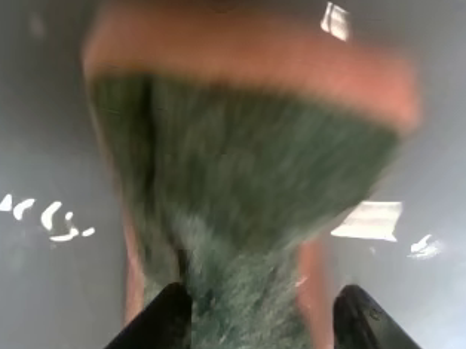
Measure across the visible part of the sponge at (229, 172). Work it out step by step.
Physical size ~ 6.0 cm
Edges: (191, 323), (269, 14)
Apparent size = sqrt((269 - 191)**2 + (323 - 14)**2) = 319 px
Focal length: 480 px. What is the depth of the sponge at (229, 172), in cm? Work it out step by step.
Depth = focal length * physical size / apparent size = 480 * 6.0 / 319 = 9.0 cm
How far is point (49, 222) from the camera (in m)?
0.116
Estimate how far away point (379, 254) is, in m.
0.117
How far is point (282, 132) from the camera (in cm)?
8.8
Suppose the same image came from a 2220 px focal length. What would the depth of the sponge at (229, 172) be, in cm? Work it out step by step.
Depth = focal length * physical size / apparent size = 2220 * 6.0 / 319 = 41.8 cm
